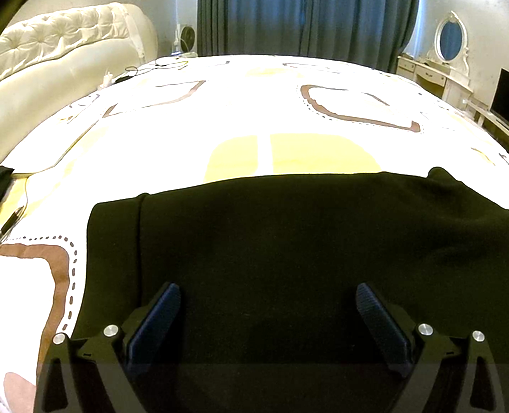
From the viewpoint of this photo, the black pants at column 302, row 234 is 0.125 metres away.
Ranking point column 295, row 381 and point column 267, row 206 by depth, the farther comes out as point column 267, row 206.
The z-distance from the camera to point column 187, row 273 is 0.111 metres.
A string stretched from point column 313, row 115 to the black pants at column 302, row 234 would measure 0.264 metres.
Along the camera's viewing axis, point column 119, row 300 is 0.097 metres out.
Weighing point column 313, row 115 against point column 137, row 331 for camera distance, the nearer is point column 137, row 331.
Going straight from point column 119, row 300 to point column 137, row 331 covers 0.048 metres.
